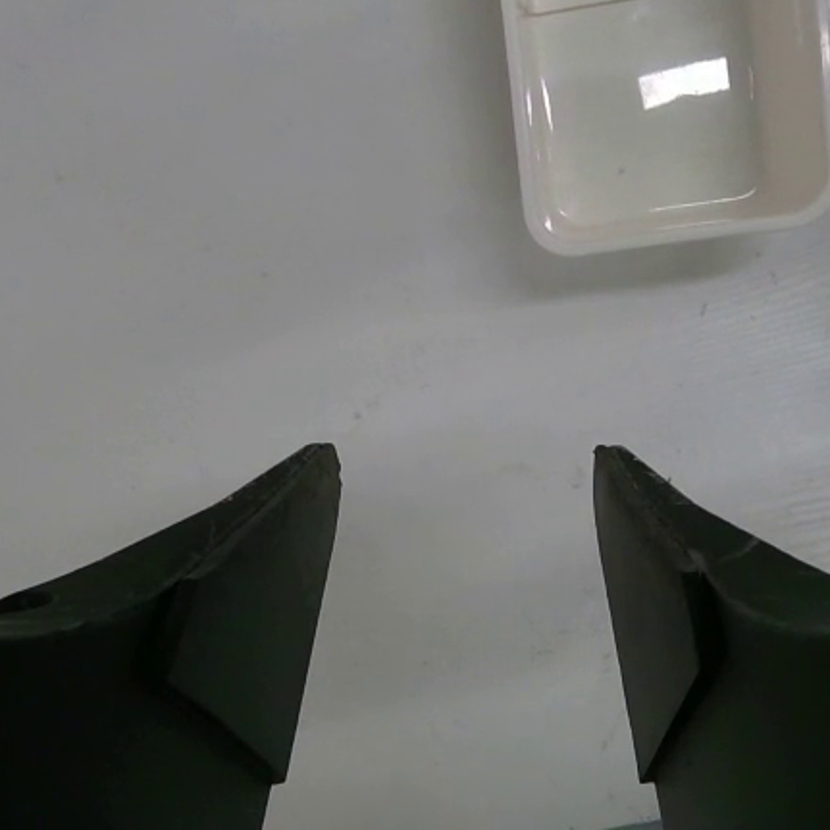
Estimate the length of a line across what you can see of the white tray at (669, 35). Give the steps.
True size ~ 9.6 cm
Opposite edges: (512, 82), (828, 48)
Size in pixels = sqrt((828 - 512)**2 + (82 - 48)**2) = 318 px
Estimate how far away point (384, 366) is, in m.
0.32
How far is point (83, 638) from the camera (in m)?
0.06
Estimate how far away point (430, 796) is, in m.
0.34
